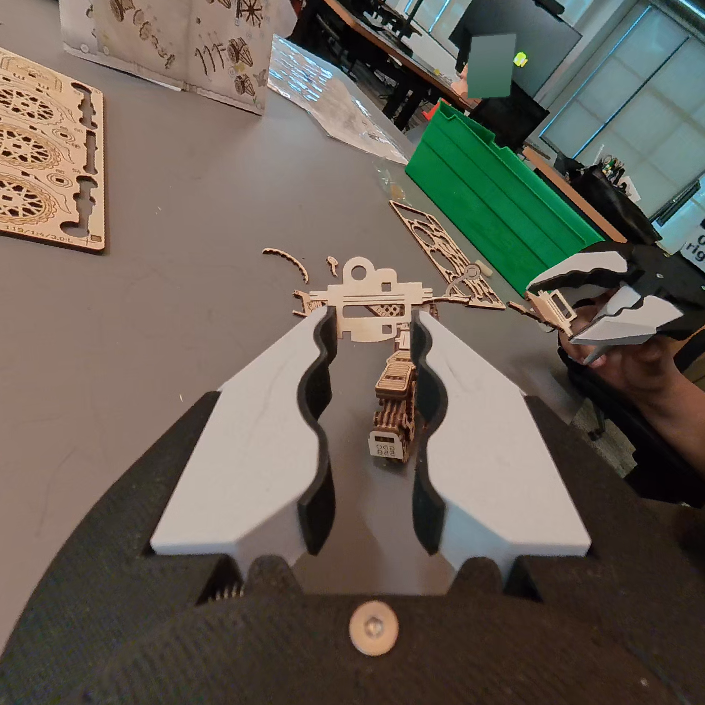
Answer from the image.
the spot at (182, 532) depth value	2.6 in
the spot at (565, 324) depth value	10.5 in
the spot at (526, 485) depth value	2.8 in
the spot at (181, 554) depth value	2.5 in
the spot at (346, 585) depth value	6.4 in
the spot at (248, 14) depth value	14.9 in
